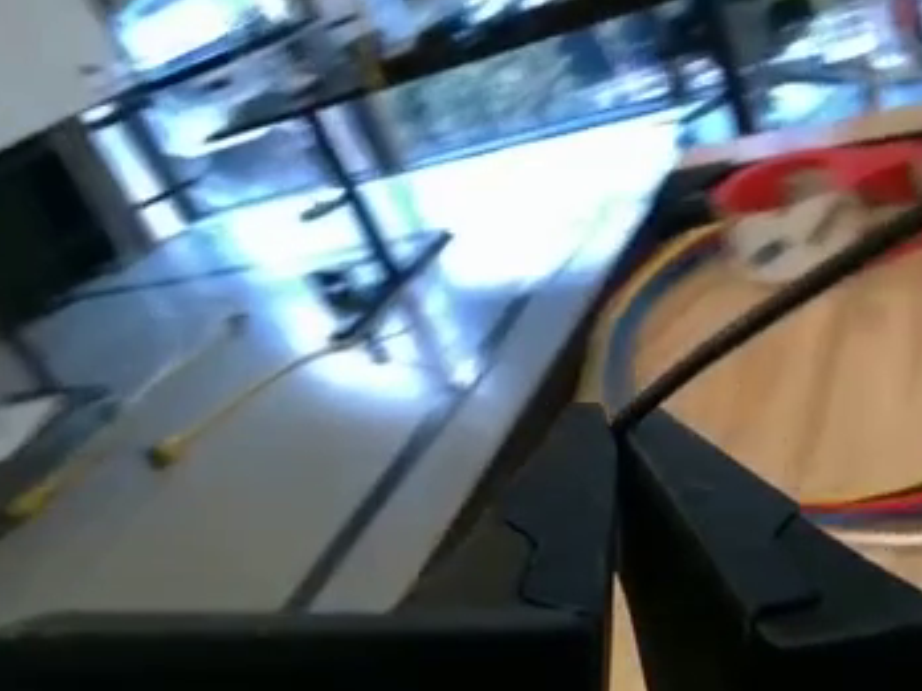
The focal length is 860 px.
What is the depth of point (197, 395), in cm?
285.9
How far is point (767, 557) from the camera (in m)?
0.064
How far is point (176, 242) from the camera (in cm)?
435.2
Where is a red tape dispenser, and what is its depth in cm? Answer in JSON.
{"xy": [806, 197], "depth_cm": 52.5}
